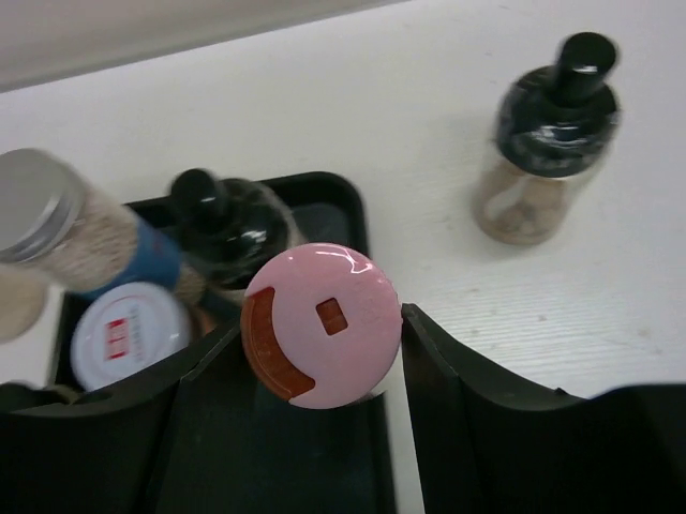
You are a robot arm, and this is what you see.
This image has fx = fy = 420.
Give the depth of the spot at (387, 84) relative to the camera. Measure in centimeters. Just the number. 37.2
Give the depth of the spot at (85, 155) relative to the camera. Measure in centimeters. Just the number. 40.2
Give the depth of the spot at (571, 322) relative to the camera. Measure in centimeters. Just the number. 27.6
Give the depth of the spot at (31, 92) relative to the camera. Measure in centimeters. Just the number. 44.8
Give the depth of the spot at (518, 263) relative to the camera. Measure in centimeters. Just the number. 29.6
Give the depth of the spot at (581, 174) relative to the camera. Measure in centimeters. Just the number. 22.2
